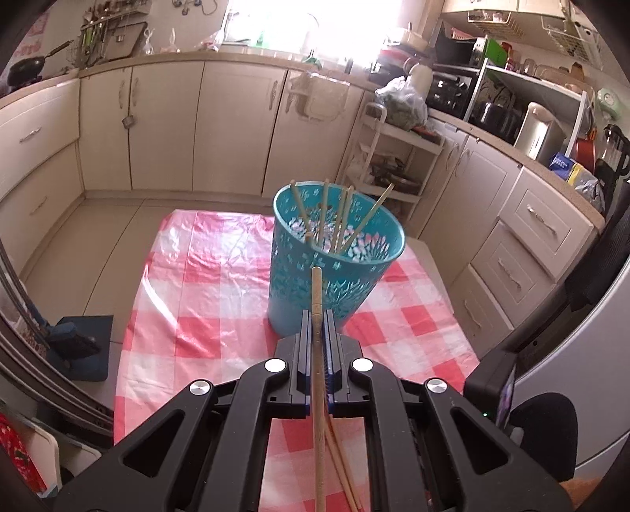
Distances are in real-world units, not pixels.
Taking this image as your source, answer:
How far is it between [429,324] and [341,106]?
0.90 metres

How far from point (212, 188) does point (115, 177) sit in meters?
0.58

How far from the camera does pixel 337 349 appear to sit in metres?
0.09

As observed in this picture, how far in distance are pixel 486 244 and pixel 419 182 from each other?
1.528ft

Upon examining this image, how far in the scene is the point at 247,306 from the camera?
307 millimetres

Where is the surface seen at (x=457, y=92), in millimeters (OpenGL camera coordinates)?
(806, 911, -942)

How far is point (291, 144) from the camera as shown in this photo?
41.86 inches

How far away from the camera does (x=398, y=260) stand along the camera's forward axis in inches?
18.58

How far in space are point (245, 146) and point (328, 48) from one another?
38.31 inches

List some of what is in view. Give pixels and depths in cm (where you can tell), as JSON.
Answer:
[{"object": "white shelf trolley", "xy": [394, 166], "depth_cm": 109.6}, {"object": "dark chair", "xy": [551, 418]}, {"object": "blue stool", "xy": [83, 347]}, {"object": "wooden chopstick", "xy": [316, 292], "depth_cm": 13.7}, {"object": "teal cut-out basket", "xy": [335, 252]}, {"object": "red-and-white checked tablecloth", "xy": [205, 292], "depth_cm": 30.2}]

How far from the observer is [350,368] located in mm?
75

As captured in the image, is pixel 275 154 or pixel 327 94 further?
pixel 275 154

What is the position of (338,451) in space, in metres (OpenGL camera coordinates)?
(0.026, -0.200, -0.187)

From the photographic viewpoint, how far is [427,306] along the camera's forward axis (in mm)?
390

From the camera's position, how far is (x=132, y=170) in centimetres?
93.7

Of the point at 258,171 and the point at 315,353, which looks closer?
the point at 315,353

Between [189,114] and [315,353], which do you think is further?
[189,114]

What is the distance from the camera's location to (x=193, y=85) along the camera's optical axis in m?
0.76
